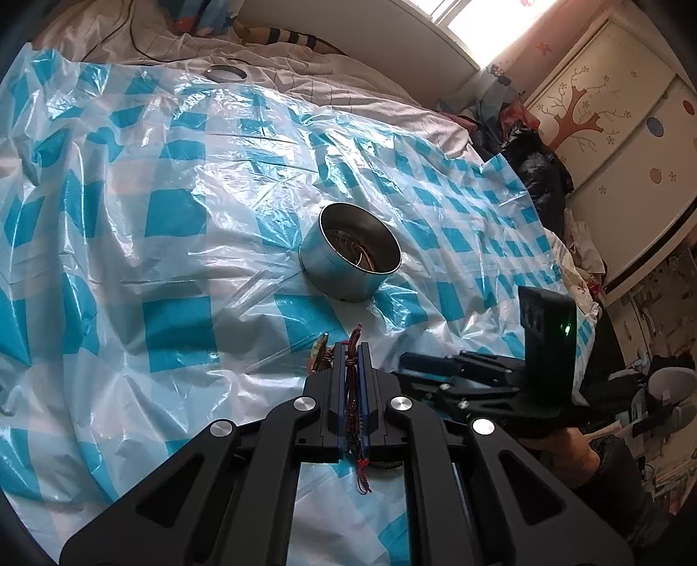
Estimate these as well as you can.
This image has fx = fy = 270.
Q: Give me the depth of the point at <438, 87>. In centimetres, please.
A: Relative to the camera, the point at <438, 87> sits at a depth of 101.4 centimetres.
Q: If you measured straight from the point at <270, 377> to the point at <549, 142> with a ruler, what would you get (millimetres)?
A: The 3D distance between the point at <270, 377> and the point at <549, 142> comes to 1879 millimetres.
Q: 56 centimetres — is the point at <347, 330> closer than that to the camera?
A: yes
